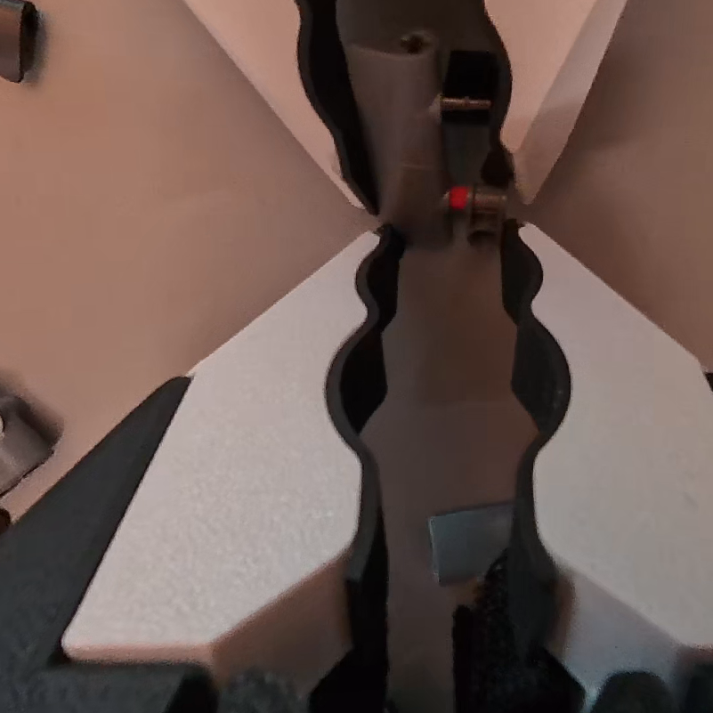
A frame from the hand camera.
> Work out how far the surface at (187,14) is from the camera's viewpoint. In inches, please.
roughly 5.6 inches
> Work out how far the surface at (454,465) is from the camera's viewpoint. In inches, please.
roughly 6.6 inches
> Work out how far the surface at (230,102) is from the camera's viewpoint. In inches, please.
roughly 5.7 inches
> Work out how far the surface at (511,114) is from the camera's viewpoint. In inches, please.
roughly 4.3 inches
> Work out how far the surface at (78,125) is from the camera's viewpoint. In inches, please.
roughly 5.7 inches
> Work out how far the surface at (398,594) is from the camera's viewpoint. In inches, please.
roughly 6.8 inches
